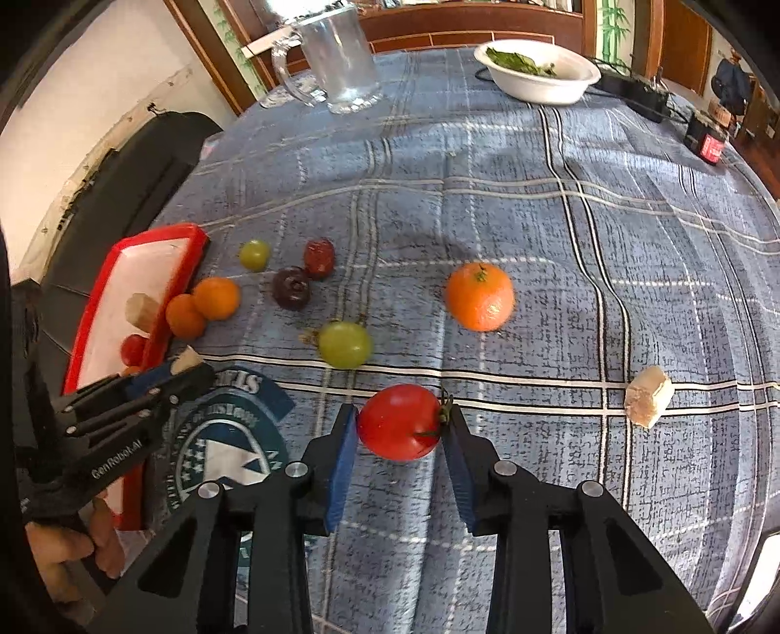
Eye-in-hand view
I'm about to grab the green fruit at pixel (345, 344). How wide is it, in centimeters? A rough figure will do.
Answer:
3 cm
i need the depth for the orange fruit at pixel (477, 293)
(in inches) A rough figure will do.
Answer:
5 in
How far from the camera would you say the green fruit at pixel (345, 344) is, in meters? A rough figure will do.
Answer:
0.15 m
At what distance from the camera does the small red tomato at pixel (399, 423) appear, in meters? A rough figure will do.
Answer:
0.10 m
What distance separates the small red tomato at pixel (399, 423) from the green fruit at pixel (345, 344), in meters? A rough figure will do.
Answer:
0.06 m
